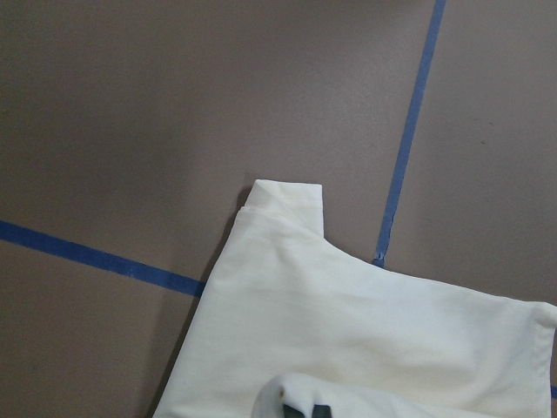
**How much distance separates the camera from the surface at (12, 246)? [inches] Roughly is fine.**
Its depth is about 9 inches.

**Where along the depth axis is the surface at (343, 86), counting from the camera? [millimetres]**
About 312 millimetres.

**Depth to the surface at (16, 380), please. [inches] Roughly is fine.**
About 9 inches.

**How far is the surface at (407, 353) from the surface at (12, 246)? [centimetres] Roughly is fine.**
Approximately 27 centimetres.

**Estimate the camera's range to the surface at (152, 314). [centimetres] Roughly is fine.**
Maybe 25 centimetres.

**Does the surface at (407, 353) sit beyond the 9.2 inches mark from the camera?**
Yep.

